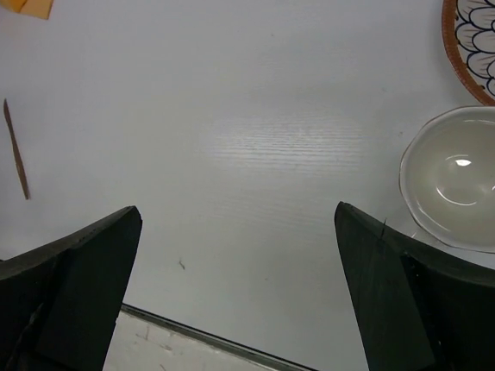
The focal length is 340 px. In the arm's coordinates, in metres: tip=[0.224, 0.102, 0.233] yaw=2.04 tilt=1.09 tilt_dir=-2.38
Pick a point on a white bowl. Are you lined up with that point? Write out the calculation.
White bowl: pixel (463, 177)
Going straight down, the gripper lands at: (349, 210)
Gap right in the image ≈ 0.096 m
Gap up in the image ≈ 0.025 m
Image right, in the arm's axes = (cos(yaw), sin(yaw)) = (cos(2.04), sin(2.04)) = (-0.452, 0.892)
Image up, in the arm's axes = (-sin(yaw), cos(yaw)) = (-0.892, -0.452)
Move = gap right · image right + gap up · image up = 0.096 · (-0.452, 0.892) + 0.025 · (-0.892, -0.452) = (-0.066, 0.074) m
Goal = tip + move = (0.224, 0.102) + (-0.066, 0.074) = (0.158, 0.176) m
Length of the move = √((-0.066)² + 0.074²) = 0.099 m
Lined up (within 0.02 m)? 0.099 ≥ 0.02, so no
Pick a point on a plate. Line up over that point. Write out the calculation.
Plate: pixel (489, 26)
Going straight down, the gripper lands at: (349, 210)
Gap right in the image ≈ 0.124 m
Gap up in the image ≈ 0.148 m
Image right, in the arm's axes = (cos(yaw), sin(yaw)) = (cos(2.04), sin(2.04)) = (-0.452, 0.892)
Image up, in the arm's axes = (-sin(yaw), cos(yaw)) = (-0.892, -0.452)
Move = gap right · image right + gap up · image up = 0.124 · (-0.452, 0.892) + 0.148 · (-0.892, -0.452) = (-0.188, 0.044) m
Goal = tip + move = (0.224, 0.102) + (-0.188, 0.044) = (0.036, 0.146) m
Length of the move = √((-0.188)² + 0.044²) = 0.193 m
Lined up before the move (within 0.02 m)? 0.193 ≥ 0.02, so no
